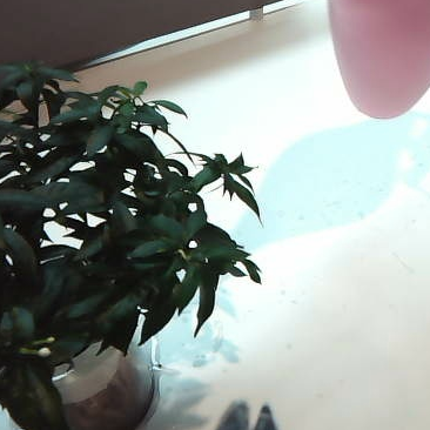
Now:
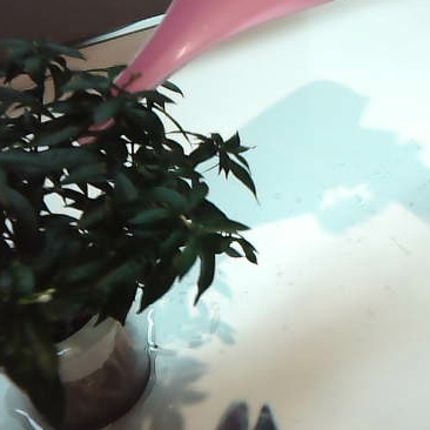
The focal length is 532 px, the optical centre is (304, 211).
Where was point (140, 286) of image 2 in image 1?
[142, 312]
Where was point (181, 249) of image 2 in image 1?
[181, 277]
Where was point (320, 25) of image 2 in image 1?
[322, 44]
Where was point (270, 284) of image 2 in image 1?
[274, 303]
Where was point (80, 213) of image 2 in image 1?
[80, 242]
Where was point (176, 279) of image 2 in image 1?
[176, 311]
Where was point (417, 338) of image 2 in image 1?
[420, 357]
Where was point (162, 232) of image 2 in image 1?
[161, 264]
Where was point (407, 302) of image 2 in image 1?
[409, 321]
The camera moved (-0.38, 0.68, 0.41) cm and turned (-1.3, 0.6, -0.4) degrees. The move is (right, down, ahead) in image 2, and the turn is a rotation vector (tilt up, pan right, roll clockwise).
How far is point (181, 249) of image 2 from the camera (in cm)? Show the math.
Match in image 1: (181, 277)
Lens distortion: small
Corrected for the turn = (181, 277) rotated by (1.3, -0.6, 0.4) degrees = (175, 264)
Disparity in y = 264 - 249 = 15 px
Pixels from centre = 264 - 211 = 53 px
Depth = (focal length * move down - pixels from centre * move ahead) / disparity = (532 * 0.68 - 53 * 0.41) / 15 = (361.76 - 21.73) / 15 = 340.03 / 15 = 22.7 cm
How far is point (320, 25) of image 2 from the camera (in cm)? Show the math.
Match in image 1: (322, 44)
Lens distortion: small
Corrected for the turn = (322, 44) rotated by (1.3, -0.6, 0.4) degrees = (318, 31)
Disparity in y = 31 - 25 = 6 px, too small to triangulate
Estimated depth ~ 85.0 cm
